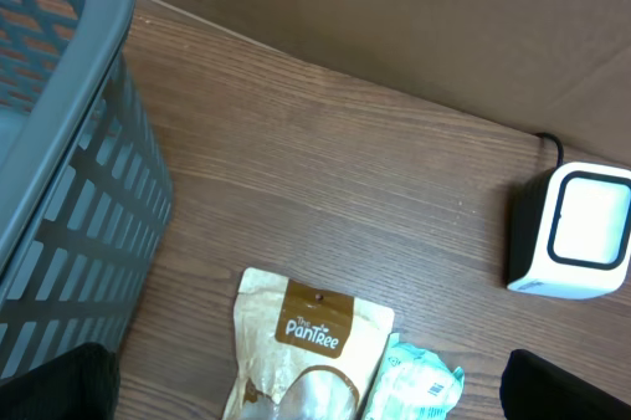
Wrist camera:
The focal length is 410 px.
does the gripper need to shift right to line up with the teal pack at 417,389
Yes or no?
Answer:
Yes
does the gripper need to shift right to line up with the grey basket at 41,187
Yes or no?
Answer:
No
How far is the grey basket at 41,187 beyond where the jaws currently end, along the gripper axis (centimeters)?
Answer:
The grey basket at 41,187 is 6.9 cm ahead.
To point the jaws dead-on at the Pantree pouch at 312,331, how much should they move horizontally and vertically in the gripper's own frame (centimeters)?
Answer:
Move the gripper 0.5 cm right and 17.7 cm down.
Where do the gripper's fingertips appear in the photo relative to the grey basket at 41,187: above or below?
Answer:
The gripper's fingertips appear below the grey basket at 41,187 in the photo.
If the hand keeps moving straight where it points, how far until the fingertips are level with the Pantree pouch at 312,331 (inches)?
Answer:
Looks like 8.5 in.
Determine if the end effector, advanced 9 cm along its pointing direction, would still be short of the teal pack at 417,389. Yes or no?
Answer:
Yes
